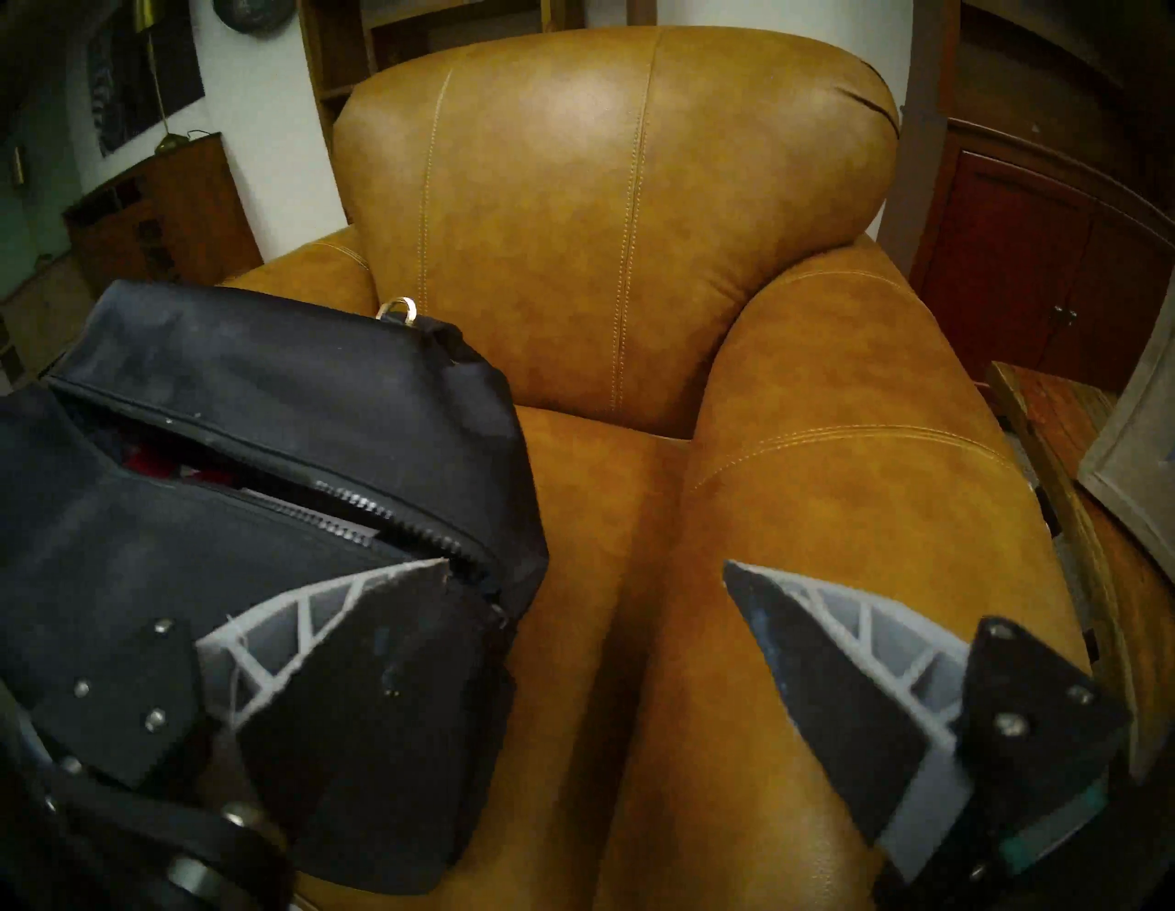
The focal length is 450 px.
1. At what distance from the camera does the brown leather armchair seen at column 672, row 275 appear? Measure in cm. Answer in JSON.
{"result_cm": 49.9}
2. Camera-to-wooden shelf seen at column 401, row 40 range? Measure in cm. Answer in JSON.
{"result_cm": 119.2}
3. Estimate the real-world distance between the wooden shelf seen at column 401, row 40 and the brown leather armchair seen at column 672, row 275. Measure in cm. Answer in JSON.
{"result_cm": 147.2}
